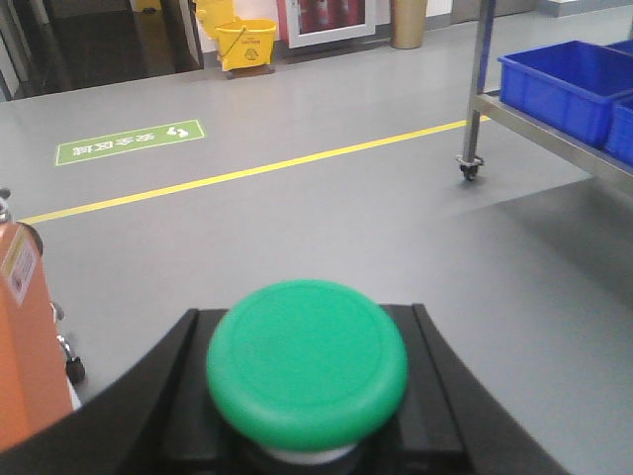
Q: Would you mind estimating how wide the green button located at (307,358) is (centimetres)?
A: The green button located at (307,358) is roughly 3.6cm across.
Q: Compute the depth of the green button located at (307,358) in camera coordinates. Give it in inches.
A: From where the picture was taken, the green button located at (307,358) is about 3.5in away.
